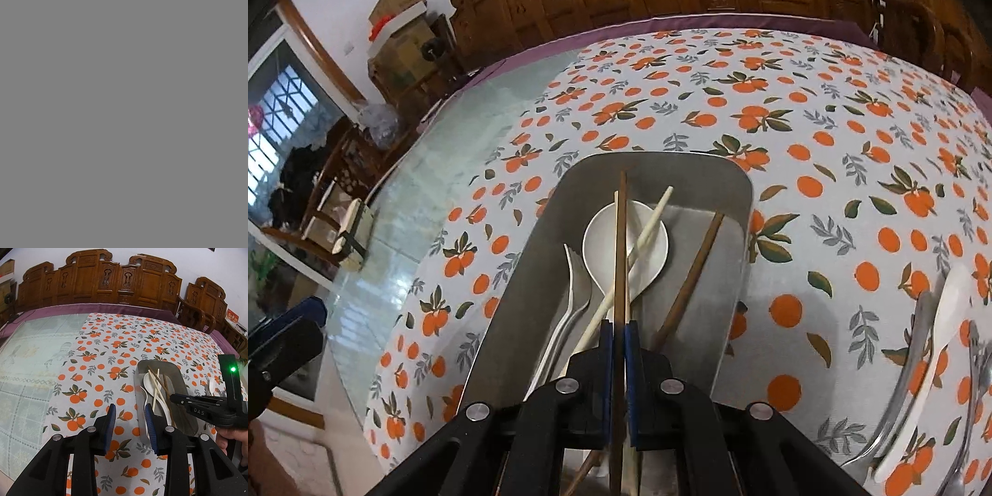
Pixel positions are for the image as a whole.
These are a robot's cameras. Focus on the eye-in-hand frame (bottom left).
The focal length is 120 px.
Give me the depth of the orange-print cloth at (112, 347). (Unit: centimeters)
Maybe 41.1 centimeters.

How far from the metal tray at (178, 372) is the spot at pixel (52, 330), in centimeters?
Looks like 56.5 centimeters.

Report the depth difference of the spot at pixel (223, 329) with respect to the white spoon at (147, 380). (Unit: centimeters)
Estimated 81.7 centimeters.

